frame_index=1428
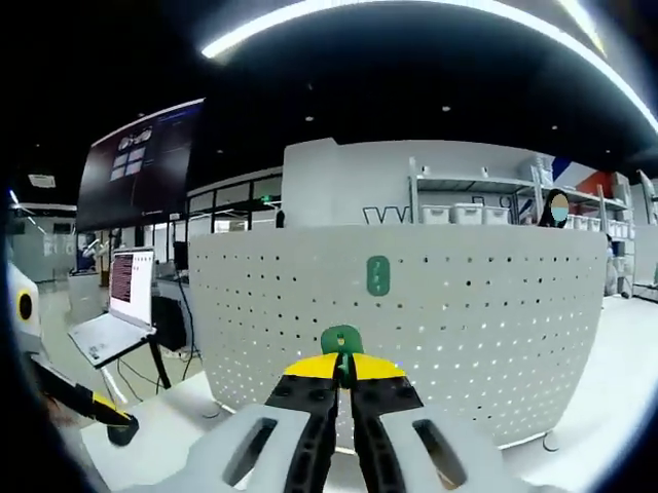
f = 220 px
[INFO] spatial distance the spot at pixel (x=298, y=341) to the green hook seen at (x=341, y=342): 16.6cm
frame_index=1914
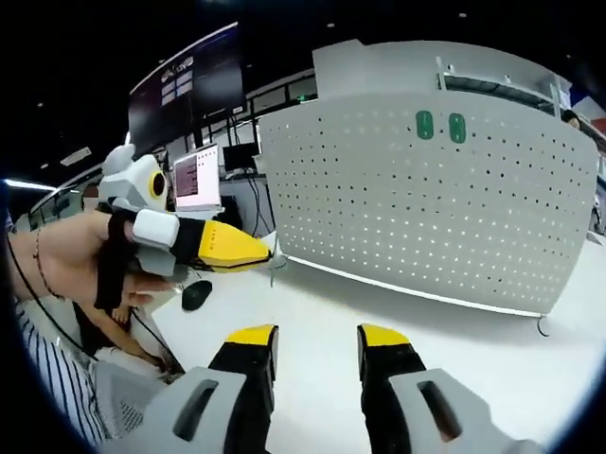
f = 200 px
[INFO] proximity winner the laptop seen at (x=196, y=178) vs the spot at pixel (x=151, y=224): the spot at pixel (x=151, y=224)
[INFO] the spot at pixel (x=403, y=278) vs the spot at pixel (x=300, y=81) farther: the spot at pixel (x=300, y=81)
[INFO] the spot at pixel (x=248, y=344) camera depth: 7.8cm
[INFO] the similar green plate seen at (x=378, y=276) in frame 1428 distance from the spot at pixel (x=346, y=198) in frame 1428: 259.0cm
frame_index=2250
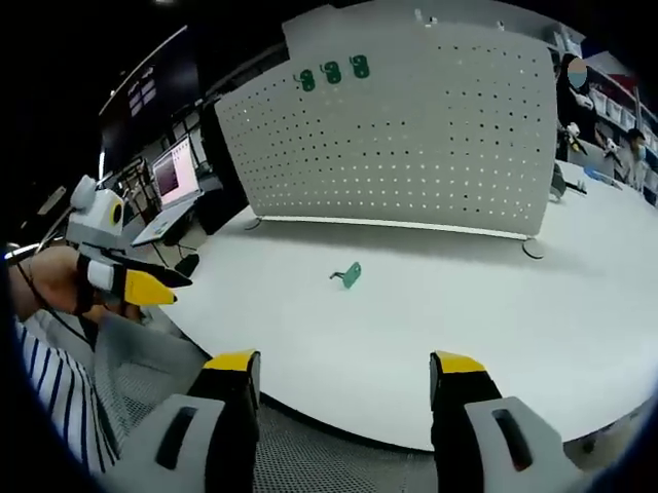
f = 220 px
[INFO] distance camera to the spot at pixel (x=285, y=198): 51.8cm
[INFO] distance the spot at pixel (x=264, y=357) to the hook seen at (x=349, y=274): 17.5cm
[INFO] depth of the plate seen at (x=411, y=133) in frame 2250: 30.3cm
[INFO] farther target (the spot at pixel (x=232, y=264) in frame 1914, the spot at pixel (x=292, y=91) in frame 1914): the spot at pixel (x=292, y=91) in frame 1914
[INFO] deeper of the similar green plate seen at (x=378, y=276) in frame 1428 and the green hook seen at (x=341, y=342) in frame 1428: the similar green plate
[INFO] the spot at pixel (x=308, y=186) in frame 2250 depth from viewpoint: 46.4cm
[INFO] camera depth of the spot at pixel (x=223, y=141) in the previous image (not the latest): 445.9cm
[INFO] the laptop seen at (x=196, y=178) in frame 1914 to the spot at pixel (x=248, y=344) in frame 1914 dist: 76.8cm
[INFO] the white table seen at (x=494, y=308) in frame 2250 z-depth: 23.6cm
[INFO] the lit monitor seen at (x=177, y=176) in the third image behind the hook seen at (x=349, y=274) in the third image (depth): 32.2cm
